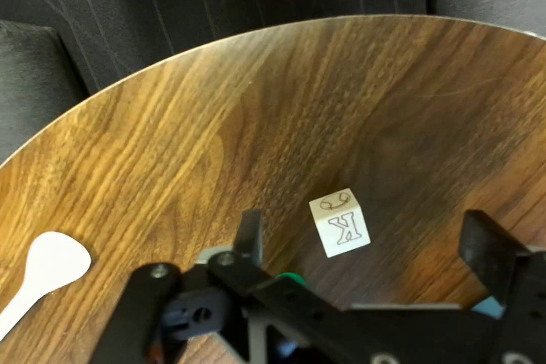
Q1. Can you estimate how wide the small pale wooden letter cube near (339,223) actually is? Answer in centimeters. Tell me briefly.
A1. The estimated width of the small pale wooden letter cube near (339,223) is 3.1 cm.

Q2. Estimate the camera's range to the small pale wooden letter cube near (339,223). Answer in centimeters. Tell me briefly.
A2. The small pale wooden letter cube near (339,223) appears at a camera distance of 23.5 cm.

